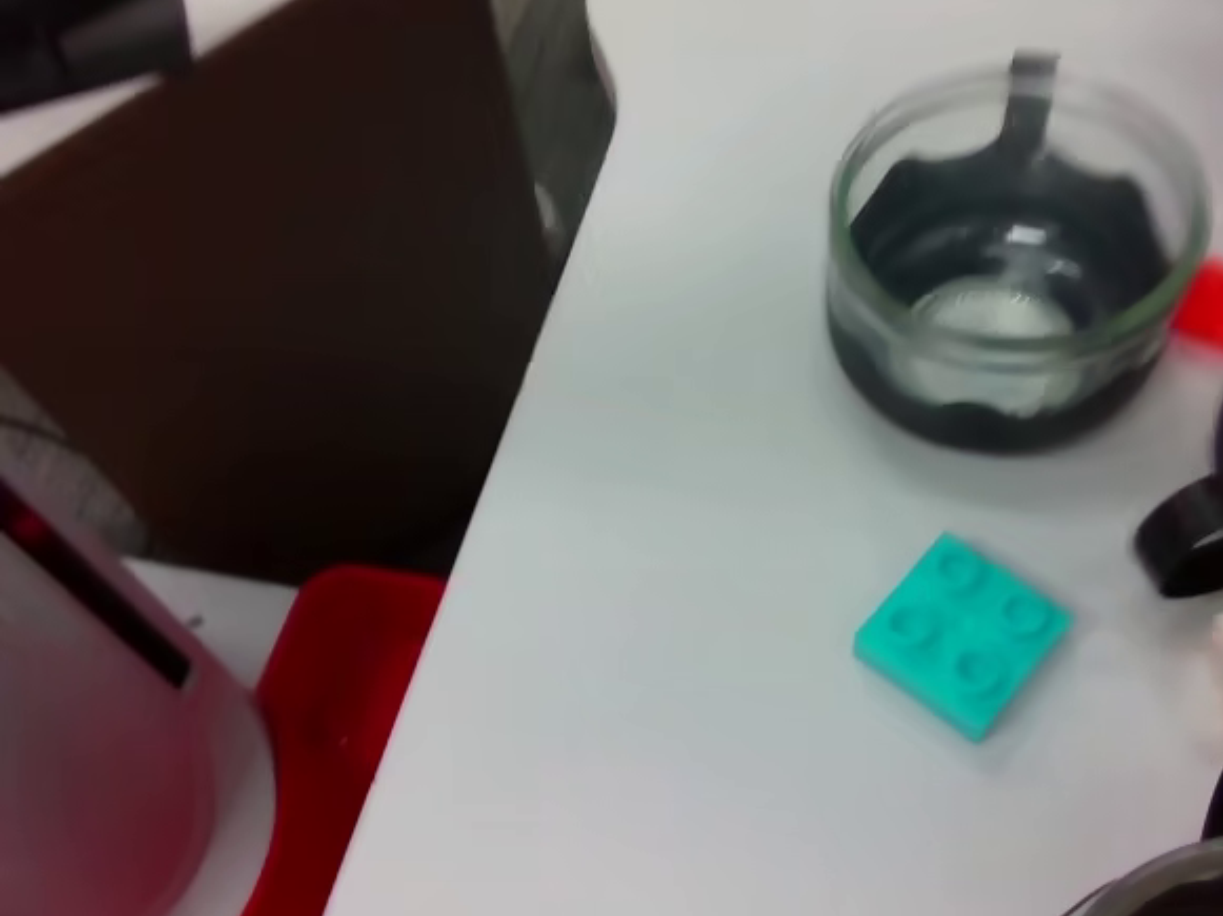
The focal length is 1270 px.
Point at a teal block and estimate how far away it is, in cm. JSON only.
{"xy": [965, 630], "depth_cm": 25.1}
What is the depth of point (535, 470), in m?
0.289
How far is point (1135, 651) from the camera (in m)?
0.253
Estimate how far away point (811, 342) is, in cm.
29.9
